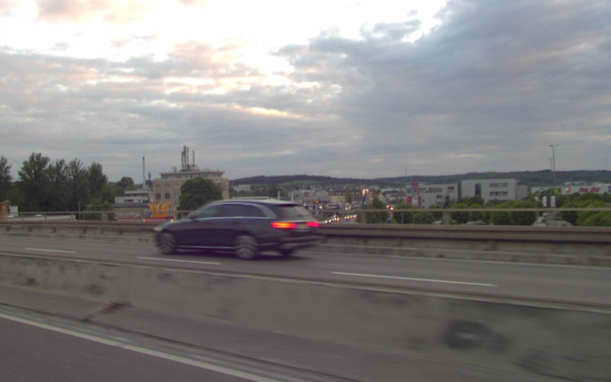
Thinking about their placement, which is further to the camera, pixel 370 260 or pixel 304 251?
pixel 370 260

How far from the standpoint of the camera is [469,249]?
14.4m

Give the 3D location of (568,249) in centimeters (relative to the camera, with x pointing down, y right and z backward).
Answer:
(127, 578, -1346)

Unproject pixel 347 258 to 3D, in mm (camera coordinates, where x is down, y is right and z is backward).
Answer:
(1637, 1019, -14231)

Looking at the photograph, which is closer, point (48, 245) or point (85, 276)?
point (85, 276)

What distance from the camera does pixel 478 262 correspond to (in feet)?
43.2

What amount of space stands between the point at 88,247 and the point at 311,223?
9811mm

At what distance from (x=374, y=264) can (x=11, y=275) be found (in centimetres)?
739

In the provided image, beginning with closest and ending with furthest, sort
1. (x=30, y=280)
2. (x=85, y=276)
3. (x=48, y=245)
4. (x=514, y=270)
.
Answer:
(x=85, y=276), (x=30, y=280), (x=514, y=270), (x=48, y=245)

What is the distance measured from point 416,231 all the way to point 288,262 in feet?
13.3

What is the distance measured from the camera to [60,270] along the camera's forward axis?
8685mm

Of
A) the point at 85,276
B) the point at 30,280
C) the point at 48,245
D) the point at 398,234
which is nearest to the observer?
the point at 85,276

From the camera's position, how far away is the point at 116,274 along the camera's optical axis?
7796 mm

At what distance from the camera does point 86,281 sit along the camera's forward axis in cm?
823

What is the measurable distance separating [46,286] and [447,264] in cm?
811

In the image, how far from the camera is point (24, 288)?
359 inches

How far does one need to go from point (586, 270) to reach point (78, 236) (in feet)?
62.5

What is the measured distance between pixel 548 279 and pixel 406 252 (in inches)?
193

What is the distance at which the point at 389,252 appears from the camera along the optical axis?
1515 cm

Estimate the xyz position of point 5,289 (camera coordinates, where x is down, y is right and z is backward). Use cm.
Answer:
(166, -518, -916)

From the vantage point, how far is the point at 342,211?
13.3m

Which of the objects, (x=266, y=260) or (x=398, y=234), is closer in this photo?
(x=266, y=260)

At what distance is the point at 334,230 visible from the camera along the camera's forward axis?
41.4ft
